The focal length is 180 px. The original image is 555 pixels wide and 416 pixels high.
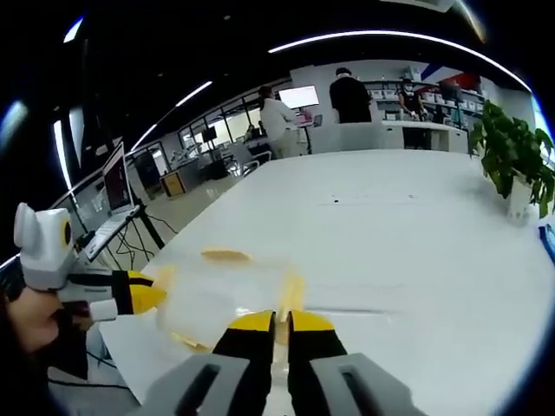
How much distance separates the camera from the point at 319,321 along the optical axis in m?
0.091

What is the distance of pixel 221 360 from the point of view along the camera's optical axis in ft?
0.176

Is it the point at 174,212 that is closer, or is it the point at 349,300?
the point at 349,300

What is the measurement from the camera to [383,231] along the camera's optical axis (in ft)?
1.042

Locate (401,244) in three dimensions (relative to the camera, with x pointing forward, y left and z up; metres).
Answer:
(0.274, -0.218, -0.040)

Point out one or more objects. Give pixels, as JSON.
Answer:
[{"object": "yellow latch", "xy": [290, 295]}]

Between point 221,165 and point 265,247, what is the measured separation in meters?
4.239

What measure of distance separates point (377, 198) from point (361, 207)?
0.069 m

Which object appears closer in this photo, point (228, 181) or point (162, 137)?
point (228, 181)

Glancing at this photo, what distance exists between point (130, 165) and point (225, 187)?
3.767 meters

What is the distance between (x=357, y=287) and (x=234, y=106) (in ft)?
17.122

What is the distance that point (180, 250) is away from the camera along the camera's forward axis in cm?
46.6

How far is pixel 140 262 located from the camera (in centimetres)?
181.8

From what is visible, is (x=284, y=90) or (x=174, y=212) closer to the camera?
(x=284, y=90)

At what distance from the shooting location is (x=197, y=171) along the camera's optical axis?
14.127 ft

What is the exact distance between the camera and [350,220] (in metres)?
0.379

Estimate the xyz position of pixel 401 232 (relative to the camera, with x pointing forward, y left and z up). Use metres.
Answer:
(0.299, -0.237, -0.020)

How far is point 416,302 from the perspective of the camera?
17.9 cm
